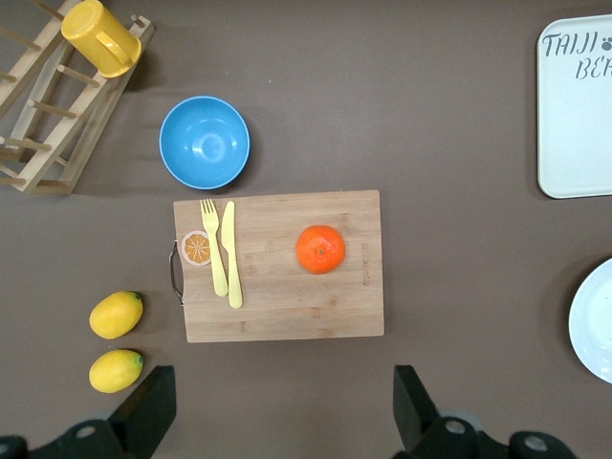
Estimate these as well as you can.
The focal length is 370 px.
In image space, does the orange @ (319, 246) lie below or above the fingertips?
Above
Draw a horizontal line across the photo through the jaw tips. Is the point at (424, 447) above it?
No
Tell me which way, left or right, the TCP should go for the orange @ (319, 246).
Right
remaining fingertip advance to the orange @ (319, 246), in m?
0.372 m
